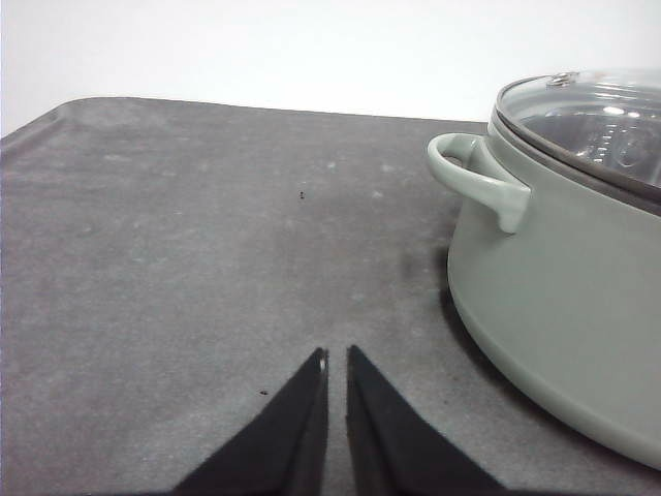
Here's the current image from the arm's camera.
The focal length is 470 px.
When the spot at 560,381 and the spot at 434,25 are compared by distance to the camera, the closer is the spot at 560,381.
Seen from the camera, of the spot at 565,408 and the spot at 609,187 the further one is the spot at 565,408.
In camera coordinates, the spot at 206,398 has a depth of twenty-six centimetres.
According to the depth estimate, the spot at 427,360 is twenty-nine centimetres from the camera.
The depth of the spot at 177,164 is fifty-two centimetres.
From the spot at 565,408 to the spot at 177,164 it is forty-four centimetres.
